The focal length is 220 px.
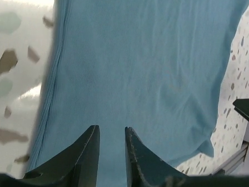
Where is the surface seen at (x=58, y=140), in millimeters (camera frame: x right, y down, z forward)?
(-63, 45, 205)

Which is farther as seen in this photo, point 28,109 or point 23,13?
point 28,109

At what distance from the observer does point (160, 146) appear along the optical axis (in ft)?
1.108

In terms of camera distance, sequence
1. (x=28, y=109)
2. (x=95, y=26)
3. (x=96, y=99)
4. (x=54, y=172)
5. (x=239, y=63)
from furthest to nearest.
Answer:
1. (x=239, y=63)
2. (x=96, y=99)
3. (x=95, y=26)
4. (x=28, y=109)
5. (x=54, y=172)

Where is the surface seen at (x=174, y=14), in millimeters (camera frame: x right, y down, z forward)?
(63, -100, 274)

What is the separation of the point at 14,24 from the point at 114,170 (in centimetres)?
20.3

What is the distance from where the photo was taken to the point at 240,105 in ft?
1.216

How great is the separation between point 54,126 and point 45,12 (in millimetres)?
98

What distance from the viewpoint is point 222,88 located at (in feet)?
1.472

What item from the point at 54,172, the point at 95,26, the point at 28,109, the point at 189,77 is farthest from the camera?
the point at 189,77

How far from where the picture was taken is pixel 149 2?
9.45 inches

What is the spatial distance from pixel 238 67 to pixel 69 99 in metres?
0.420

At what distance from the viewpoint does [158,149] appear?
33.8cm

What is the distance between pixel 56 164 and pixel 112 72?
0.156 metres

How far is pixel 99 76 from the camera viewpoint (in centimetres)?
21.9

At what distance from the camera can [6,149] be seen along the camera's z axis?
17.4 cm

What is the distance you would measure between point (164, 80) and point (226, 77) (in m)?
0.219

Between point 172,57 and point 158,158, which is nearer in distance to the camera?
point 158,158

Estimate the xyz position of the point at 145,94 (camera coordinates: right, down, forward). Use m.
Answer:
(0.027, 0.001, 0.277)

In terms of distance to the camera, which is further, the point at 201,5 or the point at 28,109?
the point at 201,5

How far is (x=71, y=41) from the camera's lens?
0.187 meters

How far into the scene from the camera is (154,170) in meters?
0.075

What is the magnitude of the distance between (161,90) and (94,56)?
0.124m
